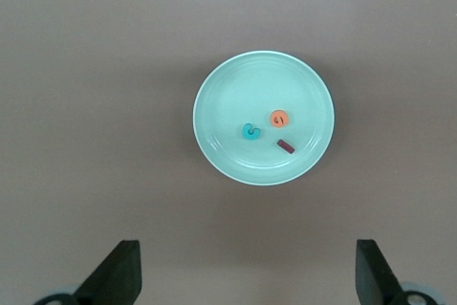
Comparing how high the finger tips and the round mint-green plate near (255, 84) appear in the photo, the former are lower.
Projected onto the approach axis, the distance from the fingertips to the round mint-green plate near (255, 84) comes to 37.0 centimetres.
